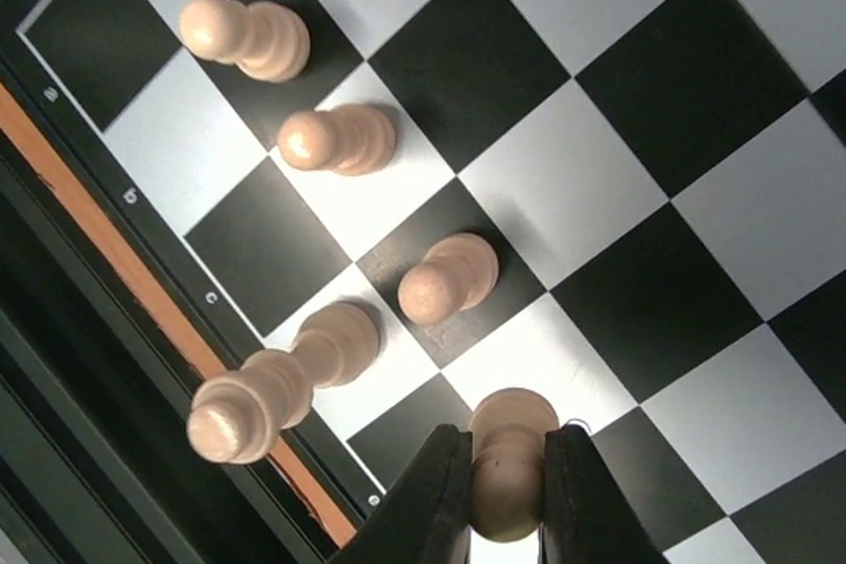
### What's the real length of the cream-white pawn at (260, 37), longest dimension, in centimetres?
2.7 centimetres

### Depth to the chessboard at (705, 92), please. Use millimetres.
120 millimetres

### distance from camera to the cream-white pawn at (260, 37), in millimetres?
119 millimetres

